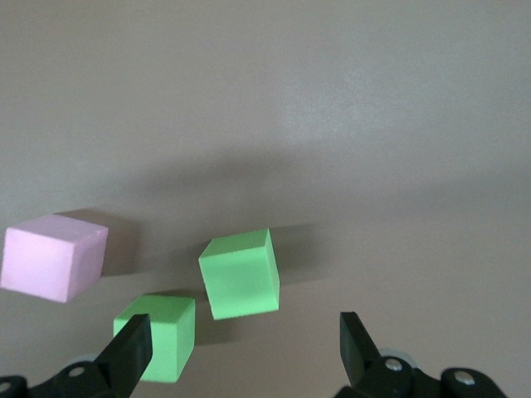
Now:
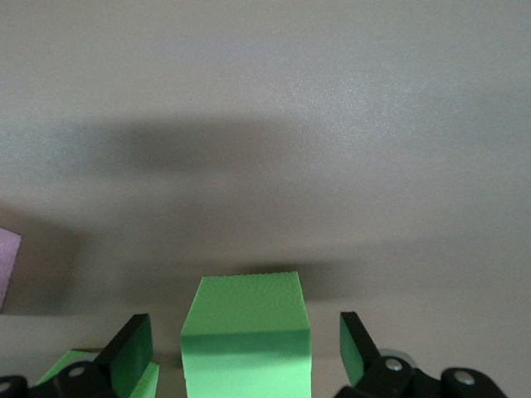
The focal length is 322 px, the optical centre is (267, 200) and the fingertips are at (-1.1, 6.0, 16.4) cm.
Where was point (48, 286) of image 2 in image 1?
[125, 256]
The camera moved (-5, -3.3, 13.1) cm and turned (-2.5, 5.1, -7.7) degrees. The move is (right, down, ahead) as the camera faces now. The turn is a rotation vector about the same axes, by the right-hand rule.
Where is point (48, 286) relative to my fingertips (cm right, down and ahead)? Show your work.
In image 1: (125, 256)
Lens distortion: small
Corrected for the turn = (125, 256) rotated by (2.5, -5.1, 7.7) degrees = (85, 222)
Disparity in y = 222 - 286 = -64 px
Pixels from centre = 222 - 200 = 22 px
Depth = (focal length * move down - pixels from centre * move ahead) / disparity = (322 * (-3.3) - 22 * 13.1) / (-64) = (-1062.6 - 288.2) / (-64) = -1350.8 / (-64) = 21.1 cm
Right of the camera ~ -14.5 cm
Down from the camera ~ 5.7 cm
From the fingertips = (right, down, depth) - fingertips = (-14.5, 5.7, 21.1) - (-1.1, 6.0, 16.4) = (-13.4, -0.3, 4.7) cm
Would the fingertips close on that exact spot? no
